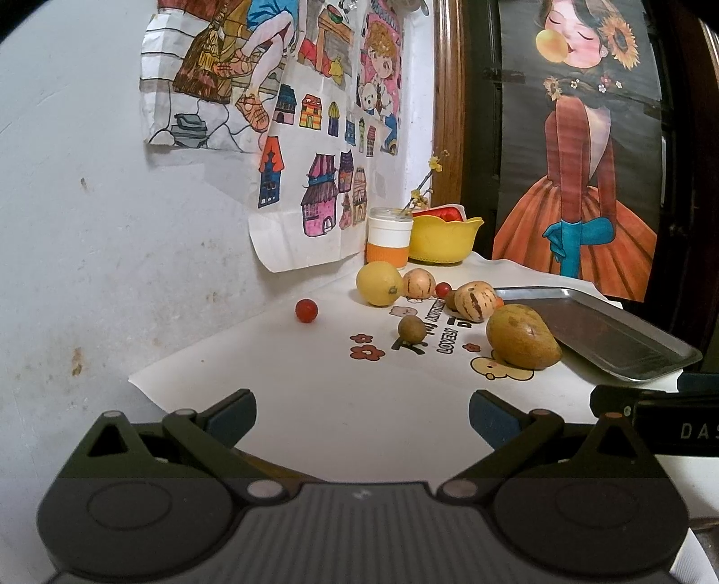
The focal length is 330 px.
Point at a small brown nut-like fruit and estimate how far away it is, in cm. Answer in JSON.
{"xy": [410, 329], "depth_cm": 30.9}
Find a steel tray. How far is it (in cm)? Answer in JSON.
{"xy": [628, 347], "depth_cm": 30.6}
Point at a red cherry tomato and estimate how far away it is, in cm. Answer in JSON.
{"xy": [305, 309], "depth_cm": 34.1}
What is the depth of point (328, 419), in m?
0.202
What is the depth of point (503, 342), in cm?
27.2
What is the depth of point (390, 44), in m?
0.543
